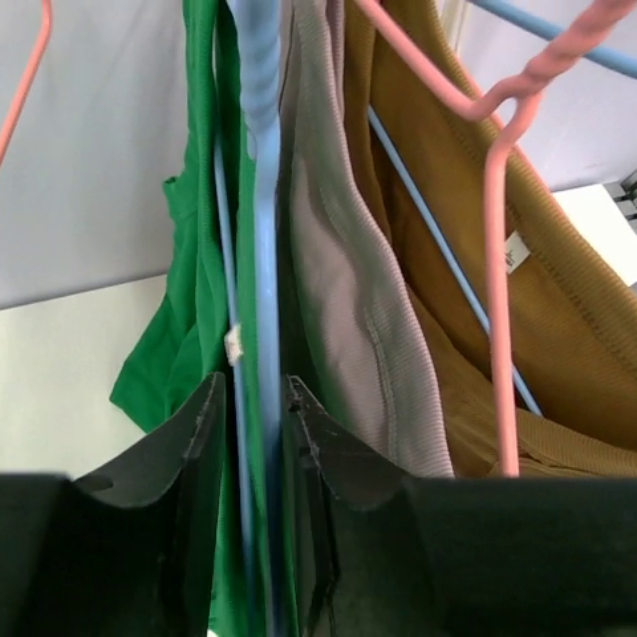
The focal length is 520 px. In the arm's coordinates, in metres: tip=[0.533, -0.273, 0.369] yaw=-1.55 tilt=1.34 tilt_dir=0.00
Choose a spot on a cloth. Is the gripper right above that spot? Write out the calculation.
Cloth: at (601, 368)
Spot straight below the gripper: (256, 390)
Gap right in the picture ≈ 0.128 m
Gap up in the picture ≈ 0.021 m
Picture right, in the arm's axes = (cos(yaw), sin(yaw)) = (cos(-1.55), sin(-1.55)) = (0.021, -1.000)
Picture up, in the arm's axes = (-sin(yaw), cos(yaw)) = (1.000, 0.021)
Move = gap right × picture right + gap up × picture up = 0.128 × (0.021, -1.000) + 0.021 × (1.000, 0.021) = (0.024, -0.128) m
Target = tip + move = (0.533, -0.273) + (0.024, -0.128) = (0.557, -0.401) m
Distance to move = √(0.024² + (-0.128)²) = 0.130 m
Lined up (within 0.02 m)? 0.130 ≥ 0.02, so no
